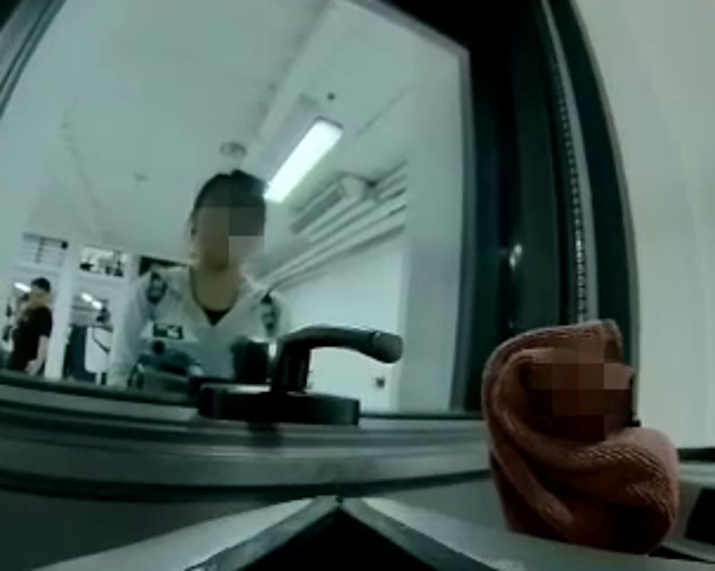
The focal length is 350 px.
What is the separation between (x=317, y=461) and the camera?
20.7 cm

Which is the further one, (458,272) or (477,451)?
(458,272)

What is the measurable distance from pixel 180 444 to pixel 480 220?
524mm

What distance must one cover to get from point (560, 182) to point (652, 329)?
0.710 ft

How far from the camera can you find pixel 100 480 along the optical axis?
0.144m

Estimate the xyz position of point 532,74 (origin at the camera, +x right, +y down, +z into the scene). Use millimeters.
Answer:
(272, -331, 497)

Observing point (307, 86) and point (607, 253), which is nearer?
point (607, 253)

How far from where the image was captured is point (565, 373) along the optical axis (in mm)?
105

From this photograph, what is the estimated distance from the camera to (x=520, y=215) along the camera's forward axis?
487mm

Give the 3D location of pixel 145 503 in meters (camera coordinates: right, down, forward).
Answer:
(-0.118, 0.120, 0.156)

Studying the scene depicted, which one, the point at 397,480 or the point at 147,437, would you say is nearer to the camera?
the point at 147,437

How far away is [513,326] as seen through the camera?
18.14 inches

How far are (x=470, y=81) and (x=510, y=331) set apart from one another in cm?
49.1

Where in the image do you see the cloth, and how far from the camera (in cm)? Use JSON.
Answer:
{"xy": [584, 432], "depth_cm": 9.5}

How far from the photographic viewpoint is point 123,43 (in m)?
1.687

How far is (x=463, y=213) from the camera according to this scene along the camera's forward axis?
1.942 ft

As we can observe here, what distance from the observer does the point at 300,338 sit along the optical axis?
0.748 ft
